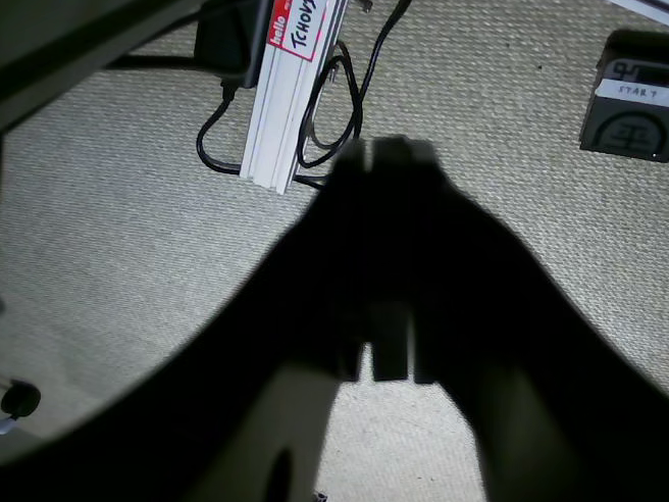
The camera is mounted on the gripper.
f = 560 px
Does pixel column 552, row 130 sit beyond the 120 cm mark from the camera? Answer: no
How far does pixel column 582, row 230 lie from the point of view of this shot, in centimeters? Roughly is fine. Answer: Depth: 69 cm.
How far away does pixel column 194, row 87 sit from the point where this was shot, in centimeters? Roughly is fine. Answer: Pixel column 194, row 87 sits about 73 cm away.
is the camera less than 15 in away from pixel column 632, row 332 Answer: no
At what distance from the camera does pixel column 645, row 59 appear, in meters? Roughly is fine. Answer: 0.49 m from the camera.
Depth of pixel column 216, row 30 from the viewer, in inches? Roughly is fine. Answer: 24 in from the camera.
